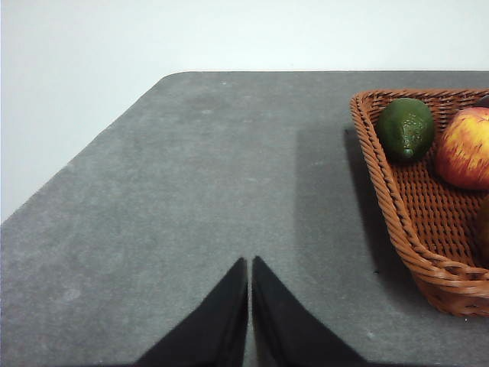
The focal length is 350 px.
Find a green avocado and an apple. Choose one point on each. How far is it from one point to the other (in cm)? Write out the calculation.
Green avocado: at (405, 124), depth ~ 34.5 cm
Apple: at (462, 154), depth ~ 29.8 cm
Offset across the image ~ 4.4 cm
Depth offset = 34.5 - 29.8 = 4.7 cm
Total distance = sqrt(offset across the image**2 + depth offset**2) = sqrt(4.4**2 + 4.7**2) = 6.4 cm
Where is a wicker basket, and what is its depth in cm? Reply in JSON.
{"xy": [430, 214], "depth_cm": 30.0}
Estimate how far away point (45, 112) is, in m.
0.796
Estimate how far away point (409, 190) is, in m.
0.330
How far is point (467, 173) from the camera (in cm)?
30.0
